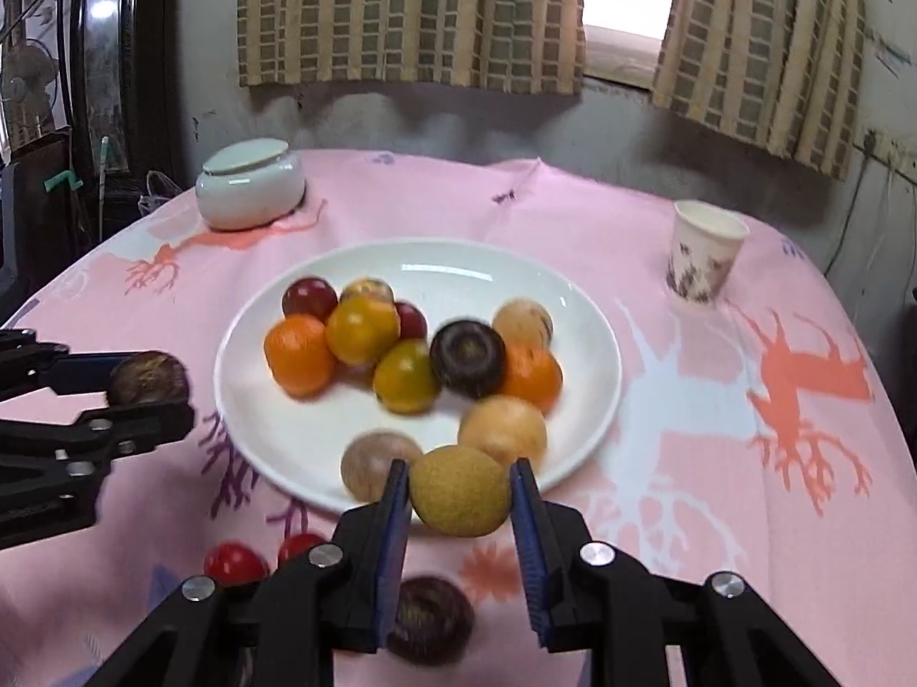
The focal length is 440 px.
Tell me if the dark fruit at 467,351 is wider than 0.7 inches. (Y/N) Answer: Y
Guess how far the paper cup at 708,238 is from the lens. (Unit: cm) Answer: 30.2
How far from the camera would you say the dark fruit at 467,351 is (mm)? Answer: 223
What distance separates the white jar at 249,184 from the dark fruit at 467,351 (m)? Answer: 0.353
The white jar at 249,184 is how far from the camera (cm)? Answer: 40.8
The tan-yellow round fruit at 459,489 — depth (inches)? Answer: 4.3
